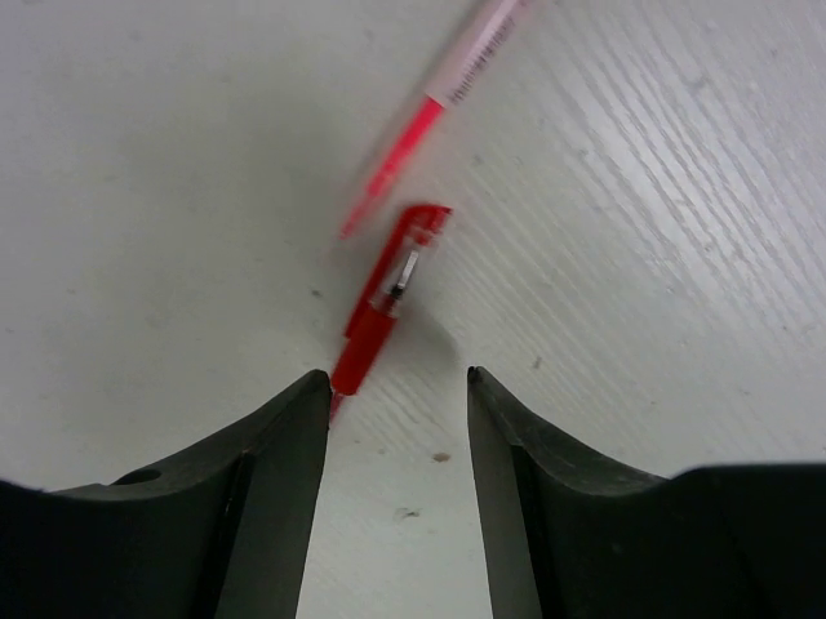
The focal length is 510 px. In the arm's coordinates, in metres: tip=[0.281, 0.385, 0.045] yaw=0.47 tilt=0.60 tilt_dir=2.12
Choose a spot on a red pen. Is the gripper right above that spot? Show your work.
Red pen: at (387, 290)
Where the gripper would land: (401, 361)
Error right in the picture ≈ -0.003 m
Error up in the picture ≈ 0.024 m
Picture right, in the arm's axes = (cos(yaw), sin(yaw)) = (cos(0.47), sin(0.47)) = (0.892, 0.453)
Picture up, in the arm's axes = (-sin(yaw), cos(yaw)) = (-0.453, 0.892)
Move = error right × picture right + error up × picture up = -0.003 × (0.892, 0.453) + 0.024 × (-0.453, 0.892) = (-0.014, 0.020) m
Target = tip + move = (0.281, 0.385) + (-0.014, 0.020) = (0.267, 0.405) m
Length of the move = √((-0.014)² + 0.020²) = 0.024 m
Lined up (within 0.02 m)? 0.024 ≥ 0.02, so no
